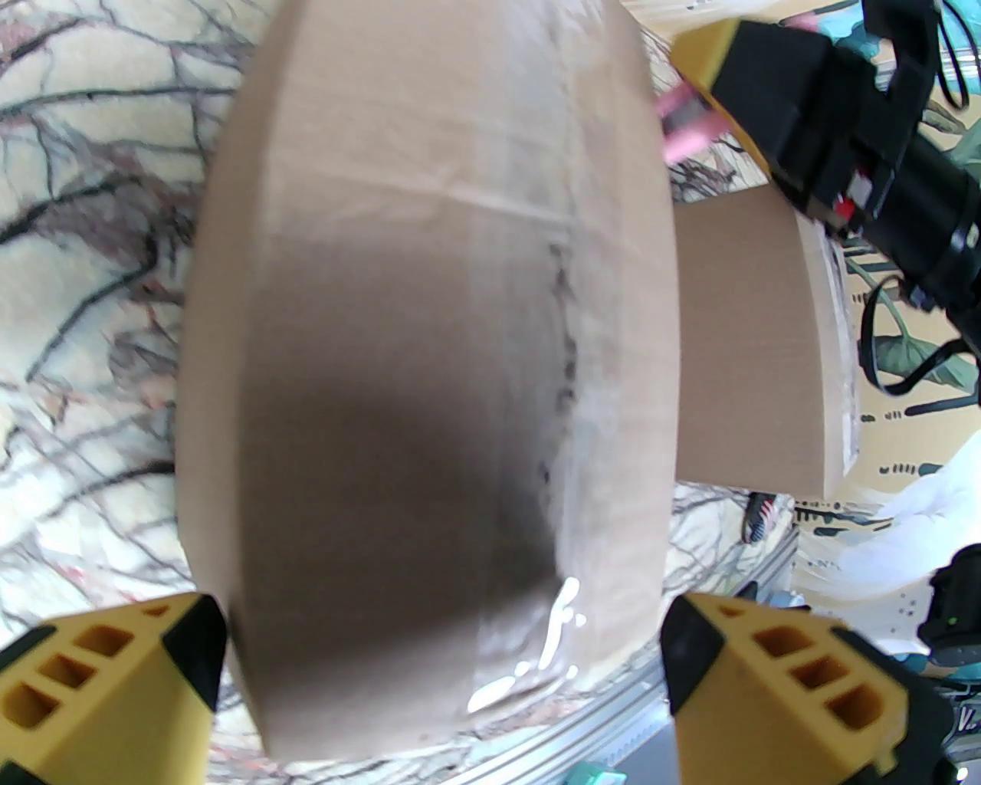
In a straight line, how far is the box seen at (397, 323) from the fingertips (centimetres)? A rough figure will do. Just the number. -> 6
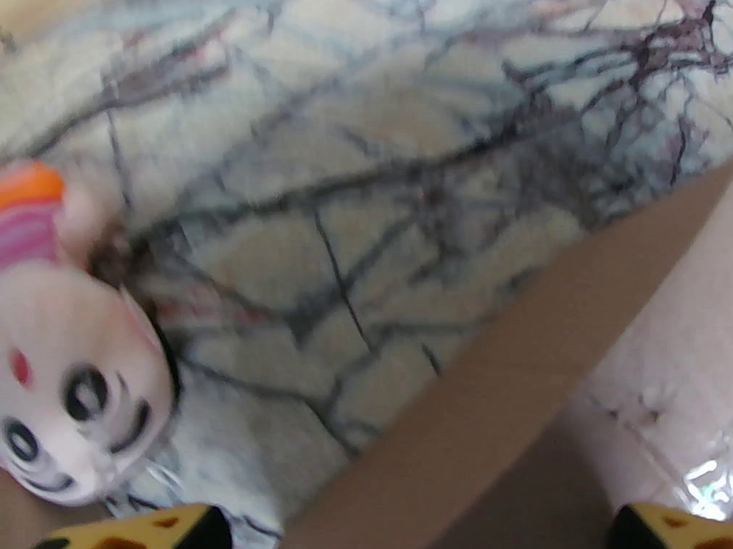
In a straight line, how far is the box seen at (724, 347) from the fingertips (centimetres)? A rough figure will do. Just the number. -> 9
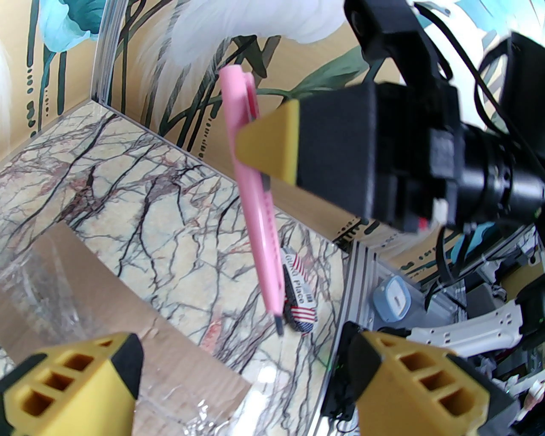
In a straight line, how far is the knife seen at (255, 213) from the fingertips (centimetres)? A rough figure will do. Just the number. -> 7
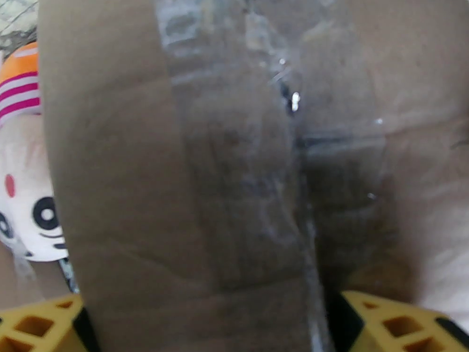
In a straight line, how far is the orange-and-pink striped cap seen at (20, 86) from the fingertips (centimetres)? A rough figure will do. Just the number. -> 19
